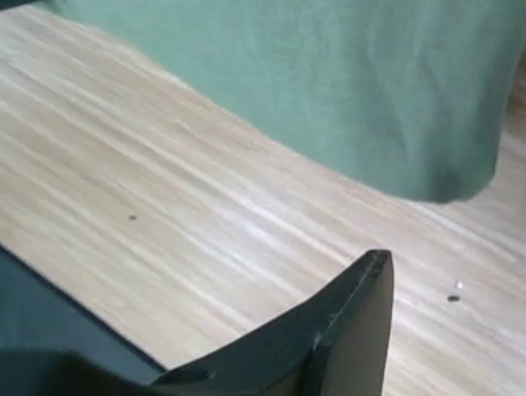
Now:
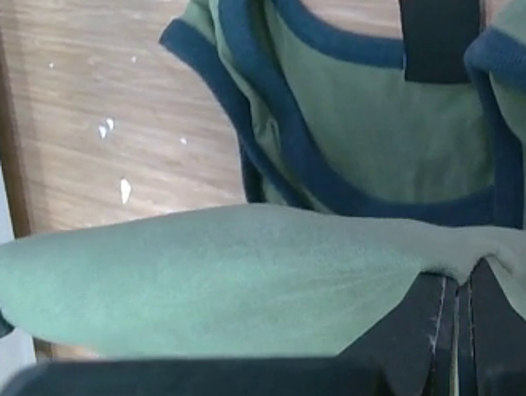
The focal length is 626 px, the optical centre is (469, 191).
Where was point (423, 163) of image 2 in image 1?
out of view
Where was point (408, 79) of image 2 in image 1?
out of view
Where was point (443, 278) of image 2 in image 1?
on the gripper
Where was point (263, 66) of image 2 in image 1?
out of view
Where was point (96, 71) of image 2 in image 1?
out of view
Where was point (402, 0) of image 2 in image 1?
out of view
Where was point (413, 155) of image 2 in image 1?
out of view
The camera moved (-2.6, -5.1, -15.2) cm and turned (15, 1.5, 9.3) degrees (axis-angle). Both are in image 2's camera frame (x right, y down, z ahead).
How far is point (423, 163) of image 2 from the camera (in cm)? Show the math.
In image 1: out of view, so can't triangulate
Estimated depth: about 31.5 cm
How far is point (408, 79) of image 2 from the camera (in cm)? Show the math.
In image 1: out of view, so can't triangulate
Estimated depth: about 29.9 cm
